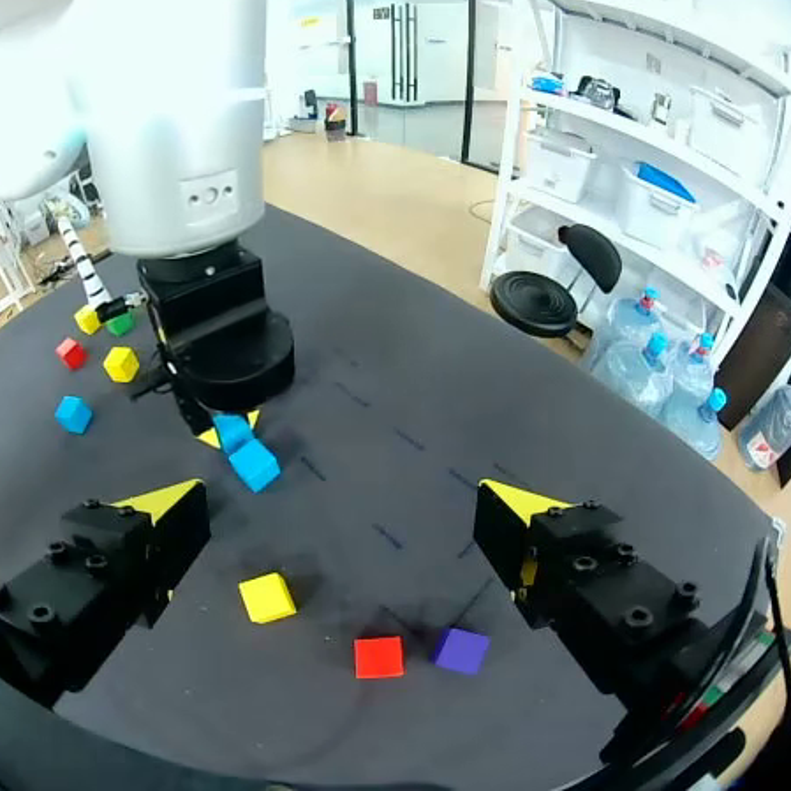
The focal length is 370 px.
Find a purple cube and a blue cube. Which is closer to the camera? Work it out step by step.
Purple cube: pixel (462, 649), depth ≈ 18.3 cm
Blue cube: pixel (251, 460), depth ≈ 29.5 cm
Comparison: 18.3 < 29.5
Closer: purple cube
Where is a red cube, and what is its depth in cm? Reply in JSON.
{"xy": [376, 654], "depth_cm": 18.6}
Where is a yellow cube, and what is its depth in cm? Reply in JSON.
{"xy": [266, 598], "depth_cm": 21.4}
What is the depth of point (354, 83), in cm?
324.7
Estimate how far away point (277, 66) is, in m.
3.35
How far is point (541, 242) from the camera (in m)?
1.32
